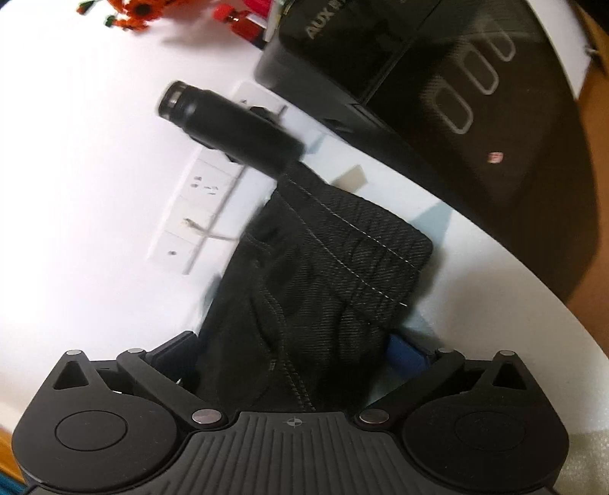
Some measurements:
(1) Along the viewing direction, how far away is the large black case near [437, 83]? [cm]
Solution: 19.6 cm
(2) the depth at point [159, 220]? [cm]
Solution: 53.5 cm
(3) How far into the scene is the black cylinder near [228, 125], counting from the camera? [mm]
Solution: 389 mm
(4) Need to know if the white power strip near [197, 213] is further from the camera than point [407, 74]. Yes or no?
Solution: yes
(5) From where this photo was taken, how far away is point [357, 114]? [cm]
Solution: 22.9 cm
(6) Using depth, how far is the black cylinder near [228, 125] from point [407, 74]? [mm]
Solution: 285 mm
